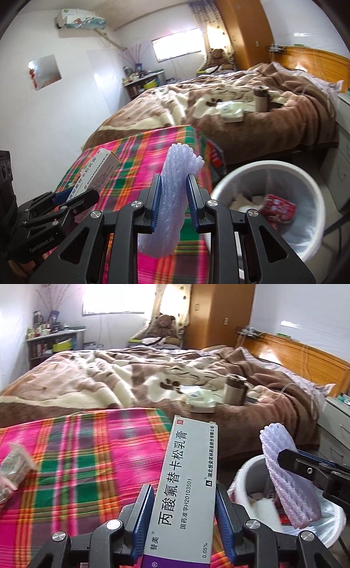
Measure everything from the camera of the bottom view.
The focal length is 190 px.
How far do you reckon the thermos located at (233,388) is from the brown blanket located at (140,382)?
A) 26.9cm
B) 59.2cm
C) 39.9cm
C
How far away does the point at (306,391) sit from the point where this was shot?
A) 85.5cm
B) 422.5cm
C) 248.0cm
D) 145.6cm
A
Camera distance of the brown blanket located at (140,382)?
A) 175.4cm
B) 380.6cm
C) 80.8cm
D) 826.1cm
C
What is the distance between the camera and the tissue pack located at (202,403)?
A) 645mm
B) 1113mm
A
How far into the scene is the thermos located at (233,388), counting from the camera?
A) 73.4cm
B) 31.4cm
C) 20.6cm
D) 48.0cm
A
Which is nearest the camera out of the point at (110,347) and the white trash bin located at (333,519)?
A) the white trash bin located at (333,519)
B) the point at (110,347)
A
